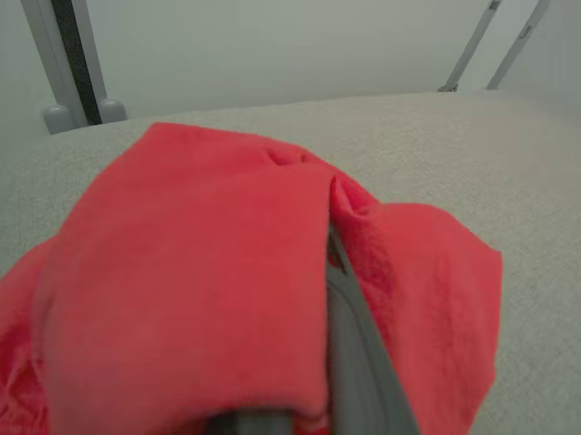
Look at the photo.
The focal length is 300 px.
In this image, the depth of the spot at 302,131 is roughly 320 mm.
The picture puts the spot at 240,58 at a depth of 571 mm.
The distance between the lens and the spot at 253,38 is 554 mm.
